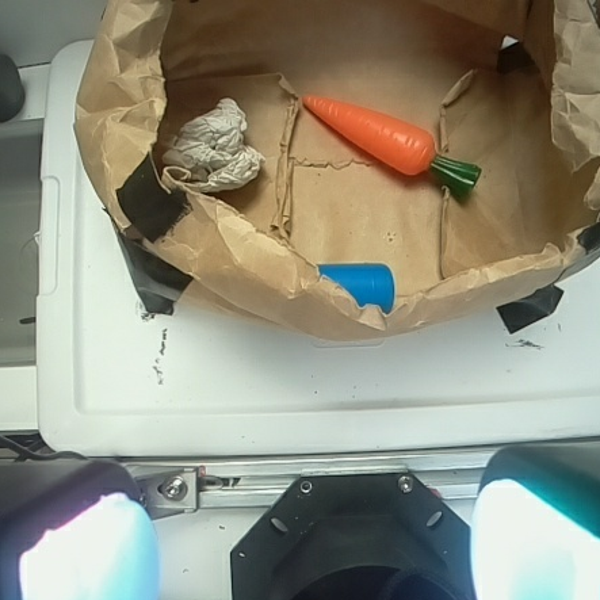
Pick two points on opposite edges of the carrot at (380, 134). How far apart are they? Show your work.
True size ~ 12.4 cm
Edge pixels: (305, 97), (474, 181)
Apparent size = sqrt((474 - 305)**2 + (181 - 97)**2) = 189 px
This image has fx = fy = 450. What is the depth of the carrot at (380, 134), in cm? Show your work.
Distance = focal length * true size / apparent size = 450 * 12.4 / 189 = 29.5 cm
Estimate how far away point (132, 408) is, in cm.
28.4
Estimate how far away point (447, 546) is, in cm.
25.3
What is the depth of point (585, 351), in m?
0.283
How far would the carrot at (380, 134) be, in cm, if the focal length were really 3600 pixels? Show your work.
Distance = focal length * true size / apparent size = 3600 * 12.4 / 189 = 236.2 cm
